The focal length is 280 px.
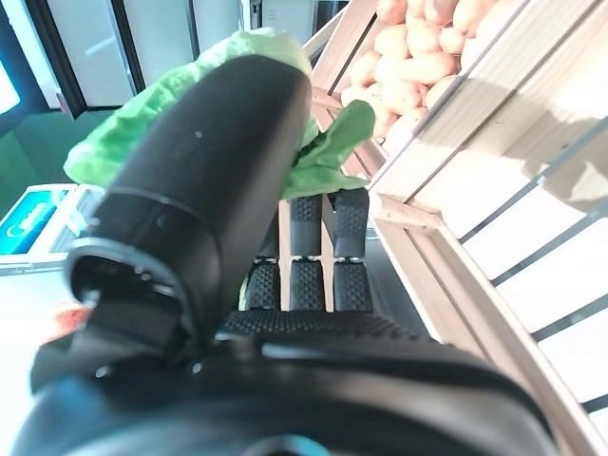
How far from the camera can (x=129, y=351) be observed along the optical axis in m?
0.05

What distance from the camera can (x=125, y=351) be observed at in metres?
0.05

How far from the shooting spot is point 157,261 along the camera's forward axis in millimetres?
47
